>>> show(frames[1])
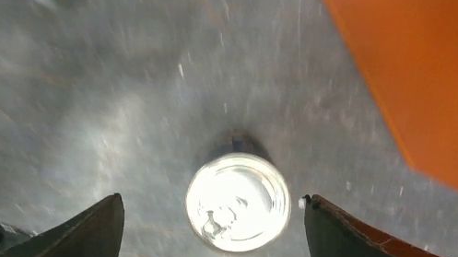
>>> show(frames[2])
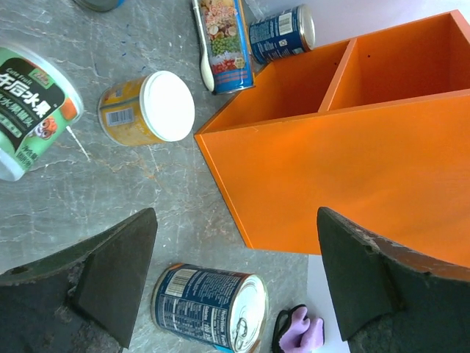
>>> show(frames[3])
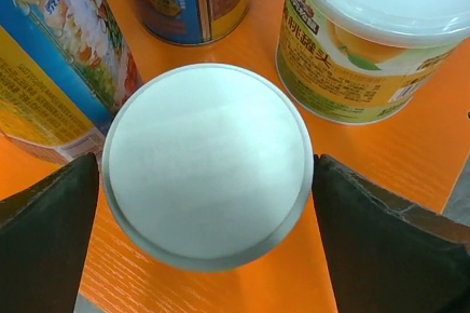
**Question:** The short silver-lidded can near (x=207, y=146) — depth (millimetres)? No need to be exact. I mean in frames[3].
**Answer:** 129 mm

